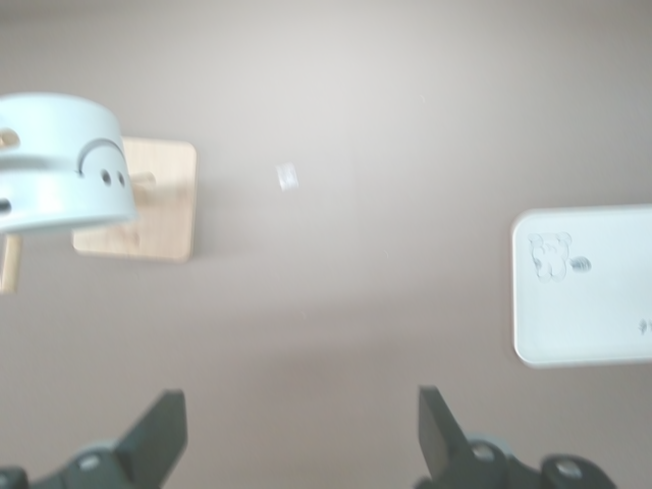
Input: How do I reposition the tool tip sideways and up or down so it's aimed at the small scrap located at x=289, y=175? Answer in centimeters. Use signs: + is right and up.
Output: [-4.5, 12.9]
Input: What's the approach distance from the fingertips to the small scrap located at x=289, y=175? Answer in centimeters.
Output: 39.5
